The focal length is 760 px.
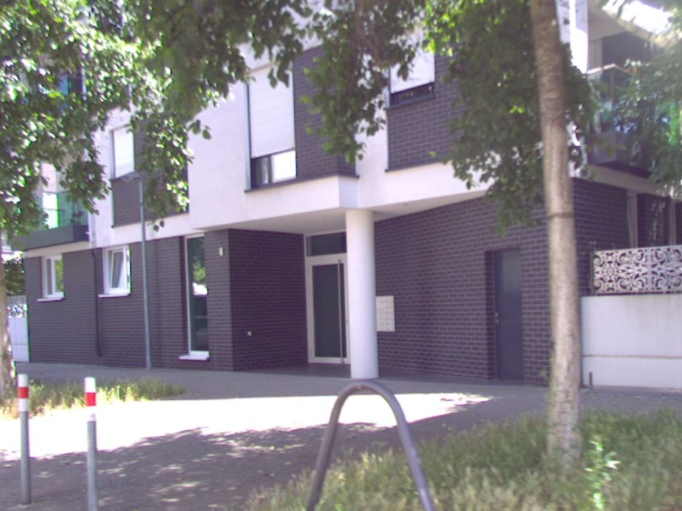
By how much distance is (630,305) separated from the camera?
33.5 feet

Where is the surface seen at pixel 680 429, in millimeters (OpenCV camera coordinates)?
(2775, 1372, 5930)

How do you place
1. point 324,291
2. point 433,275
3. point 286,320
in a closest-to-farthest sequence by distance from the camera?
point 433,275 → point 286,320 → point 324,291

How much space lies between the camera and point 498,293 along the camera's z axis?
40.8 ft

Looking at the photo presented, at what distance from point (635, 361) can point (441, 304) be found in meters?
4.20

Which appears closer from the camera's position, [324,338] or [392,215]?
[392,215]

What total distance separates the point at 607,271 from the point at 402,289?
183 inches

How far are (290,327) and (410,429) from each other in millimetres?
9837

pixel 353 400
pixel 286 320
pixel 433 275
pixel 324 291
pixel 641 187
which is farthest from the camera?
pixel 324 291

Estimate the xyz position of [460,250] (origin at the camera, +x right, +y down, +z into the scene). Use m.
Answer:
(2.08, -0.07, 13.07)

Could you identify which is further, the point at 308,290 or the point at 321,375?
the point at 308,290

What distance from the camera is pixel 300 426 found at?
8576 mm

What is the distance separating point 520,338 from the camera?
11957 millimetres

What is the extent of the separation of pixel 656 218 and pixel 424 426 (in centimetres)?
707

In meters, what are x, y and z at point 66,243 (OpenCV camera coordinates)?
(-7.19, -0.29, 20.83)

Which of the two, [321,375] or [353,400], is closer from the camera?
[353,400]

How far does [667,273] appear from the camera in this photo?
12780 mm

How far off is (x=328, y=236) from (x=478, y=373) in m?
7.30

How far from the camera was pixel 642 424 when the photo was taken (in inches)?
261

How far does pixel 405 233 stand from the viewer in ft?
48.6

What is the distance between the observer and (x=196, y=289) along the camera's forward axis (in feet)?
61.3

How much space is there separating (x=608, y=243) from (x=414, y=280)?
13.6ft

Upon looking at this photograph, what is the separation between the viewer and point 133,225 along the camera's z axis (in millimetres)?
19111
